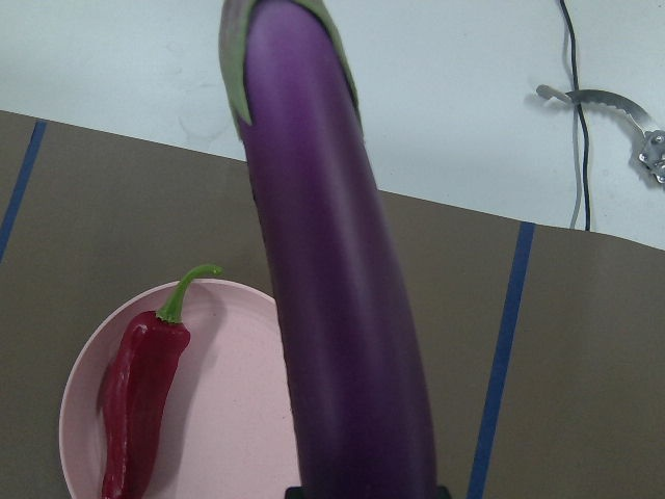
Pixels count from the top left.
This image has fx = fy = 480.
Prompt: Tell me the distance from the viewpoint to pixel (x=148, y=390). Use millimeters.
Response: 325

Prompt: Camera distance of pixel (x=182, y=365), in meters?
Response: 0.358

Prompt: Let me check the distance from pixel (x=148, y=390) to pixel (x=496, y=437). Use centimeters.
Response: 24.0

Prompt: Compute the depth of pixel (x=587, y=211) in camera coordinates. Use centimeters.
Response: 43.9

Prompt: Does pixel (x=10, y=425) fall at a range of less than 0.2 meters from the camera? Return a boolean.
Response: false

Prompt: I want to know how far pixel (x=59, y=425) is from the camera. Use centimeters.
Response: 33.3

